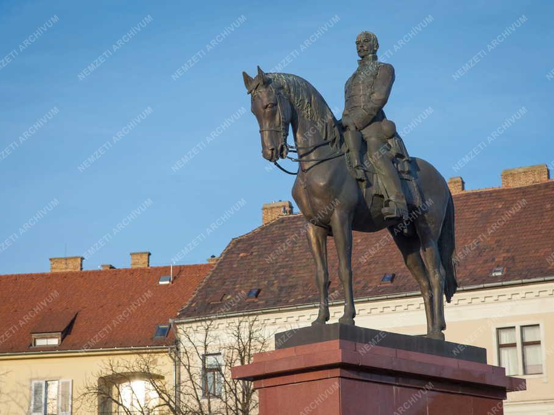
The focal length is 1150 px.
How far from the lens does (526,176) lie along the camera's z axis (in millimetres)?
41075

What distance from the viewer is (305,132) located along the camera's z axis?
13.3 metres

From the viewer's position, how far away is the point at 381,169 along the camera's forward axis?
13528mm

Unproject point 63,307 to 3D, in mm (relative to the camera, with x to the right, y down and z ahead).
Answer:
(-8331, 3917, 44798)

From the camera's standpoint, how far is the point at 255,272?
40.2 m

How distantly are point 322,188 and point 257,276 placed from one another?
1064 inches

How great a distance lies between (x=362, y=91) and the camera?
14.0m

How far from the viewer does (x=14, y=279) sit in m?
47.8

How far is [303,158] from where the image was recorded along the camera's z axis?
13295 mm

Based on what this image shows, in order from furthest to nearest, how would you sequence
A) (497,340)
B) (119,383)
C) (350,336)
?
(119,383) > (497,340) > (350,336)

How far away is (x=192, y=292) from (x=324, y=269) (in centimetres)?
3104

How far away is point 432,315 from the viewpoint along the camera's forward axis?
14.2 meters

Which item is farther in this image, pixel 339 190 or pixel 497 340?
pixel 497 340

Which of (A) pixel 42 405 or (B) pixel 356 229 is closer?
(B) pixel 356 229

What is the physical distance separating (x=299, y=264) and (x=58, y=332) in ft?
32.2

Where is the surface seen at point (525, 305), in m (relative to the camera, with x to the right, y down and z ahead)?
(7.51, 2.98, 34.62)

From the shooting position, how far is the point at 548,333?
34.2 metres

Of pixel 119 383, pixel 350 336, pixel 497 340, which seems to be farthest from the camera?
pixel 119 383

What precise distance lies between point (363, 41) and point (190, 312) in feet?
86.6

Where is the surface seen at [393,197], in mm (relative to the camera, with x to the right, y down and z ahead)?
(1358, -121, 13386)

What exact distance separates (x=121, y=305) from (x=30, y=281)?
567 cm

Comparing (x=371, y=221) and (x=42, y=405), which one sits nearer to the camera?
(x=371, y=221)

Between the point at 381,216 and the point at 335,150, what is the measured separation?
0.99 meters
